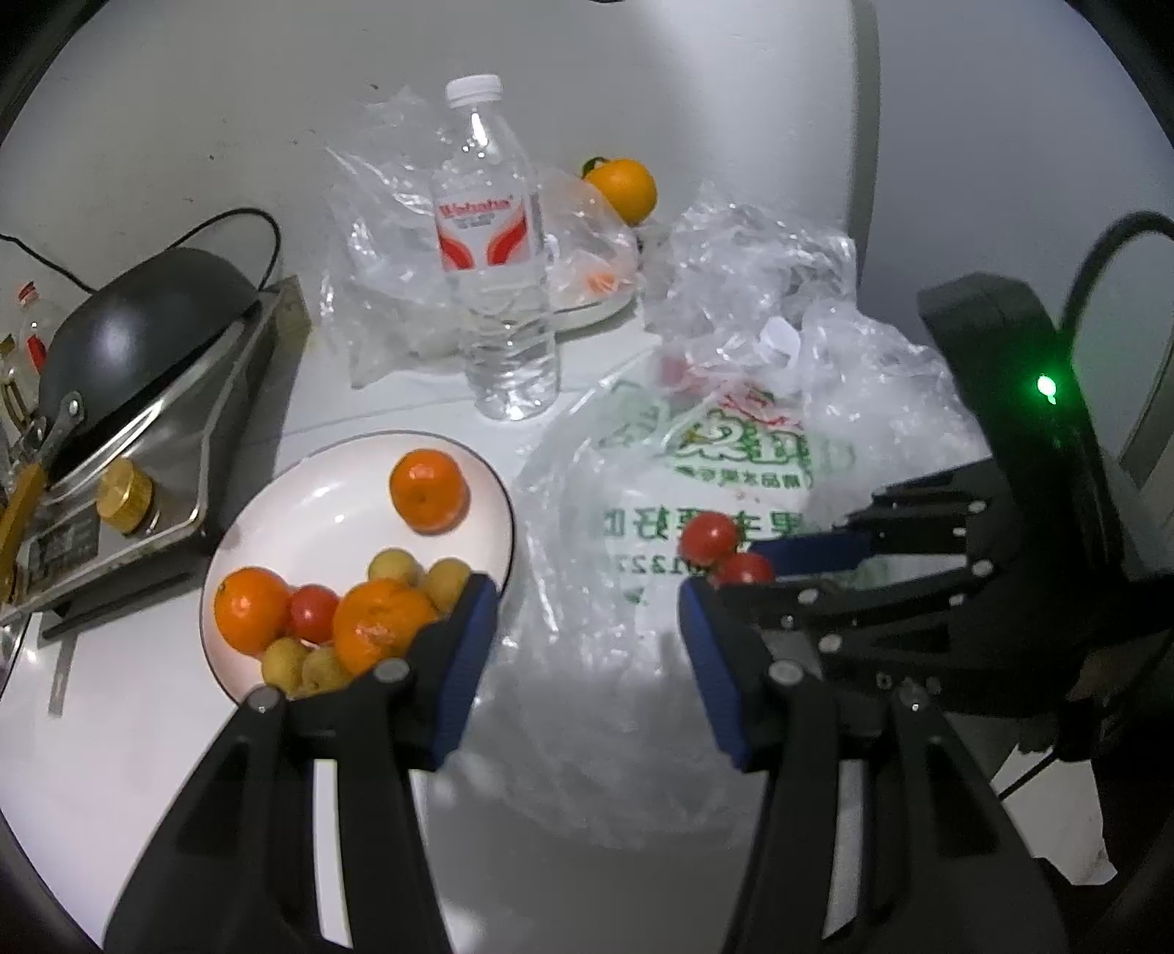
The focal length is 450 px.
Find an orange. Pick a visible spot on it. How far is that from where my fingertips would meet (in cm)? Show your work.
Where the fingertips would meet: pixel (583, 590), depth ≈ 13.1 cm
Orange: pixel (430, 492), depth ≈ 20.6 cm
Forward = object depth - fingertip depth = 20.6 - 13.1 = 7.5 cm
Right of the fingertips ≈ -7.3 cm
Down from the fingertips ≈ -2.6 cm
Straight-line distance = sqrt(forward^2 + right^2 + down^2) = sqrt(7.5^2 + (-7.3)^2 + (-2.6)^2) = 10.8 cm
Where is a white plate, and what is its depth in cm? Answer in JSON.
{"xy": [328, 514], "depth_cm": 23.5}
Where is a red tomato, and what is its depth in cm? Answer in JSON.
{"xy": [312, 604], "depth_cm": 16.4}
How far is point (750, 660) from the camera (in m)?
0.082
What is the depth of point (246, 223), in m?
0.381
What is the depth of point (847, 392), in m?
0.272
